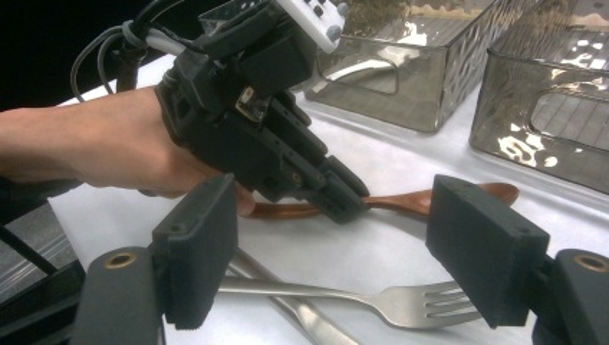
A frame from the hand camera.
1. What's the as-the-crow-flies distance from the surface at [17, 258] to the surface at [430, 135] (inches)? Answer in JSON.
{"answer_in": 58.4}
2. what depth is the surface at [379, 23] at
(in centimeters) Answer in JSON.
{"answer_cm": 43.1}
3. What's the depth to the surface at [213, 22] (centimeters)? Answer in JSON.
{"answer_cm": 37.2}
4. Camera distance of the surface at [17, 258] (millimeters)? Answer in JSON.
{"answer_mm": 1133}
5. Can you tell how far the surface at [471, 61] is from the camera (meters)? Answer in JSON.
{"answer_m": 0.262}
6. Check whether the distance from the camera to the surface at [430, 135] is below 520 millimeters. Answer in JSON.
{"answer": true}
